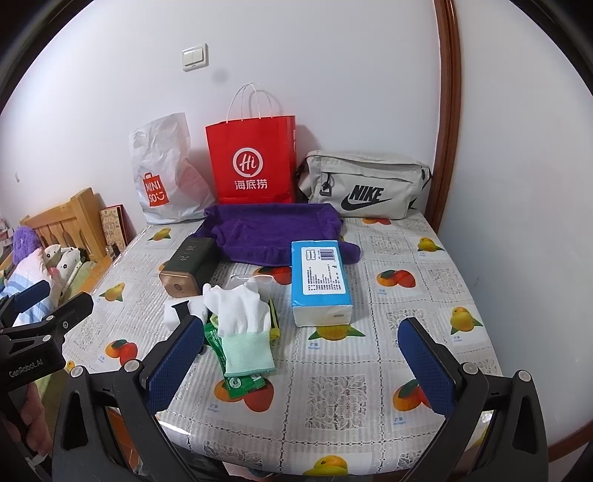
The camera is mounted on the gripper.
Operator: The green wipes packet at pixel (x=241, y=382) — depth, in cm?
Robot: approx. 27.1 cm
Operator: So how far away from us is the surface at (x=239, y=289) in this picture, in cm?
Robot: approx. 32.0 cm
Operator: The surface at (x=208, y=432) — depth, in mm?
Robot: approx. 209 mm
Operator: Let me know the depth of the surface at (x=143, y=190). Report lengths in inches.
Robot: approx. 21.8 in
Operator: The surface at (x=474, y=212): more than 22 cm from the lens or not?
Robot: yes
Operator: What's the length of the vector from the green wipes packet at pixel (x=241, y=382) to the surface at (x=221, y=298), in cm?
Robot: approx. 12.3 cm
